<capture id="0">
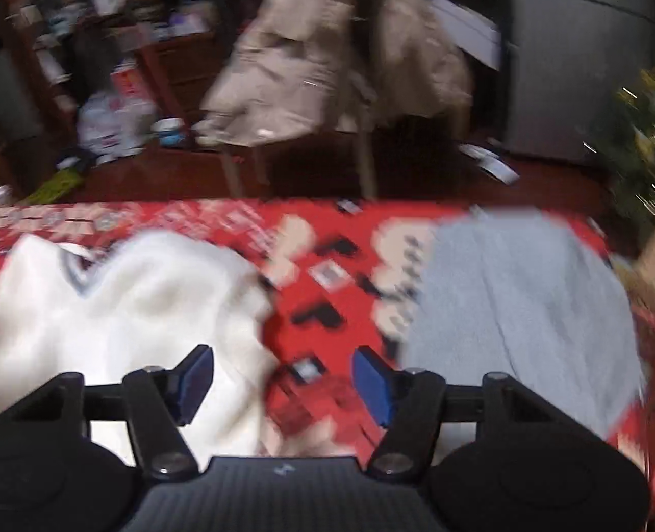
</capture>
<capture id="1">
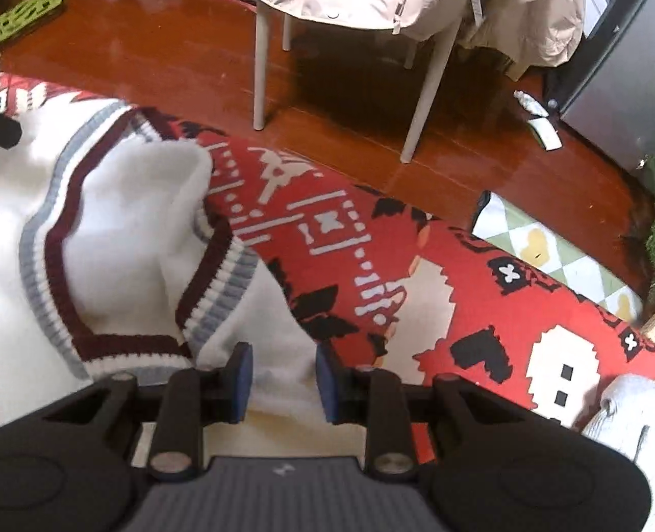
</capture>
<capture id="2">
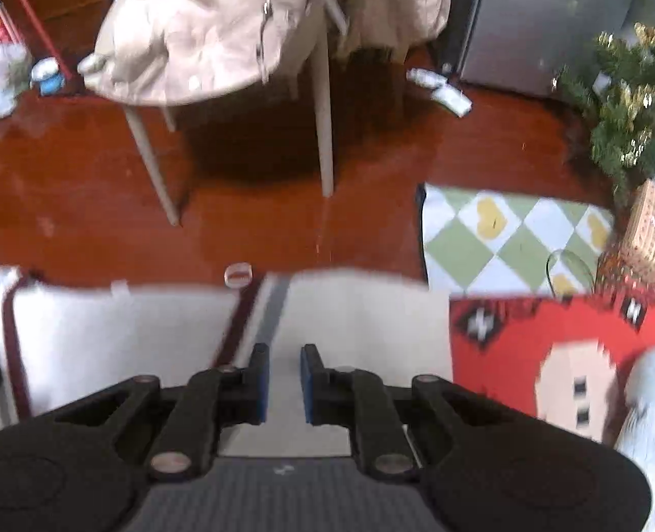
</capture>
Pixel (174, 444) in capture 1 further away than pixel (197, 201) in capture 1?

Nope

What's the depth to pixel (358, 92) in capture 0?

That's 73.4 centimeters.

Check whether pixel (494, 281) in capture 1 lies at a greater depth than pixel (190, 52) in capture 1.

Nope

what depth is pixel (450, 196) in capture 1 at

About 84.3 centimeters.

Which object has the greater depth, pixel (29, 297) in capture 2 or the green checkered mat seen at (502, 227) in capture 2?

The green checkered mat seen at (502, 227) in capture 2 is deeper.

